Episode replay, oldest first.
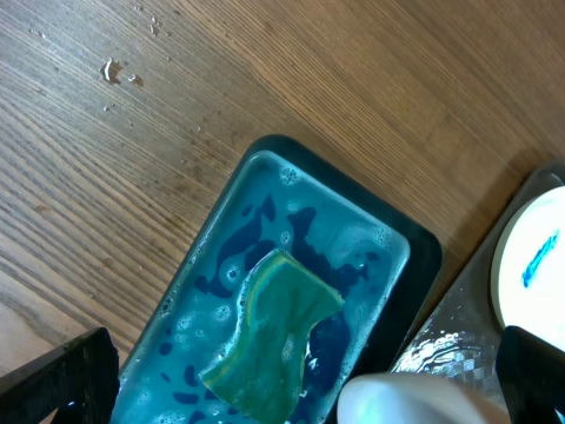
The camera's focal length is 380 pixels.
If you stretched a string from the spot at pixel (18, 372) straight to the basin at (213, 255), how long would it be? 8.7 inches
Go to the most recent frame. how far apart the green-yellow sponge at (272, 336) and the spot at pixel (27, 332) 6.6 inches
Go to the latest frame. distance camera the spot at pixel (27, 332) 10.6 inches
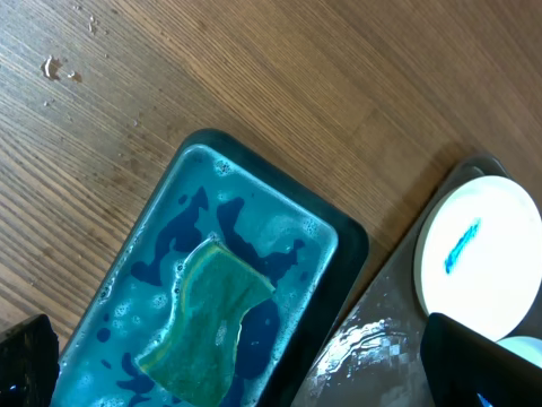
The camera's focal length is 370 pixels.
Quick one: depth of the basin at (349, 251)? 14.2 inches
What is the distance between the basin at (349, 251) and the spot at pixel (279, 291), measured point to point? 3.1 inches
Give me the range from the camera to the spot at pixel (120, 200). 10.9 inches
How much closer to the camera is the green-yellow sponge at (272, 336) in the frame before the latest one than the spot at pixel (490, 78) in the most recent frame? 5.6 inches
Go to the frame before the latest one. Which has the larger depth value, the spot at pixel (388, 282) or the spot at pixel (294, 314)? The spot at pixel (388, 282)
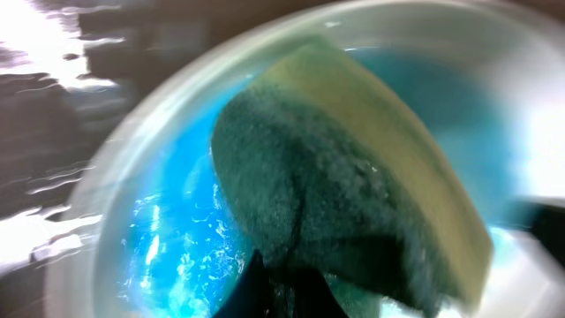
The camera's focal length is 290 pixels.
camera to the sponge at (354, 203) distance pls 3.8 inches
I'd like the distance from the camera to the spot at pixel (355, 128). 3.9 inches
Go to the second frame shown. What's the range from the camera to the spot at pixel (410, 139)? 15.2 inches
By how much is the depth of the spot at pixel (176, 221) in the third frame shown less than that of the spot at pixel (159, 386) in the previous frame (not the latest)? 7.3 inches
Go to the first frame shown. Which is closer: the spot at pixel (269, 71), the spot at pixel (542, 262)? The spot at pixel (269, 71)
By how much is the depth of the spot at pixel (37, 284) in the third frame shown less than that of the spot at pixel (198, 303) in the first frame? 7.8 inches
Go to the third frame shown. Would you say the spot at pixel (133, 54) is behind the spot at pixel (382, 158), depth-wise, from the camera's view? No
